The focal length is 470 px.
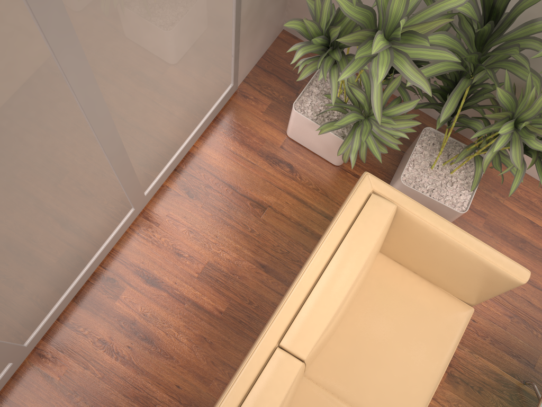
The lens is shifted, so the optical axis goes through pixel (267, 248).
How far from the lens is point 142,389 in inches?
99.8

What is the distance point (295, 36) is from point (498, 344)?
7.92ft

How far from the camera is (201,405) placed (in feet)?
8.33

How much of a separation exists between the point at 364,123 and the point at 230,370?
151cm

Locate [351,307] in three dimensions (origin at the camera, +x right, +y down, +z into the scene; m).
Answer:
(0.42, 0.29, 2.35)

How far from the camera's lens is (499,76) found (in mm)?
2616

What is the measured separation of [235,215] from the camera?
286cm

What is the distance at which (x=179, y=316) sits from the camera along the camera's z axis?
266 centimetres

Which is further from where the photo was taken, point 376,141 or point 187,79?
point 376,141

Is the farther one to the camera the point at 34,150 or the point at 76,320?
the point at 76,320

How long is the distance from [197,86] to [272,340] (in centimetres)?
144

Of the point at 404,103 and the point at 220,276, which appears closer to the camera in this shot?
the point at 404,103

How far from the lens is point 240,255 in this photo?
2790mm

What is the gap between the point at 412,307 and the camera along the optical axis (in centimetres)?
236

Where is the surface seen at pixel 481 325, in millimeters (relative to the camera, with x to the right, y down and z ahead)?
(1281, 459, 2800)

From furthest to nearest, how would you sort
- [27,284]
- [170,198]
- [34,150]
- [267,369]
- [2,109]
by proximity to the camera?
[170,198] → [27,284] → [267,369] → [34,150] → [2,109]

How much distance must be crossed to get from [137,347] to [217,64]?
5.32ft

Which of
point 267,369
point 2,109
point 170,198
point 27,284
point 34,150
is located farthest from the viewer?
point 170,198

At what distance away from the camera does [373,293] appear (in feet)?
7.79

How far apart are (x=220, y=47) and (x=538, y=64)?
166cm

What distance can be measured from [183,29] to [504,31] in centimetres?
137

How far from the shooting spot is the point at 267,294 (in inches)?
108

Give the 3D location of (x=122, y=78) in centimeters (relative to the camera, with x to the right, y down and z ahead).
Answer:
(-57, -67, 183)
